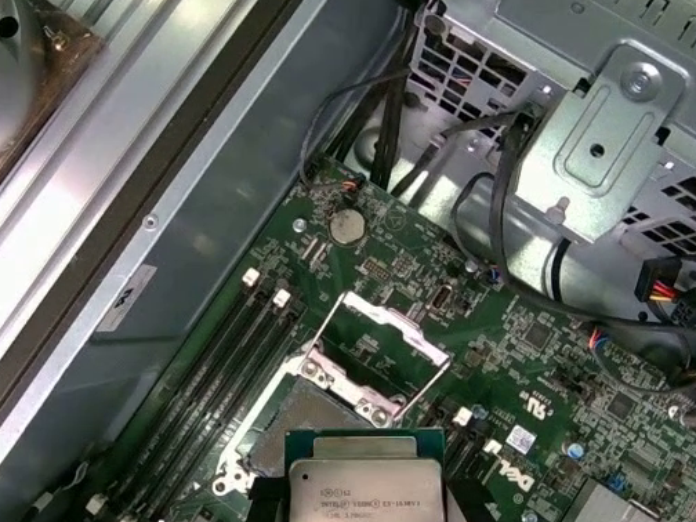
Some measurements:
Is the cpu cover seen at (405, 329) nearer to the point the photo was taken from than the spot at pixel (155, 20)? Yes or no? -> Yes
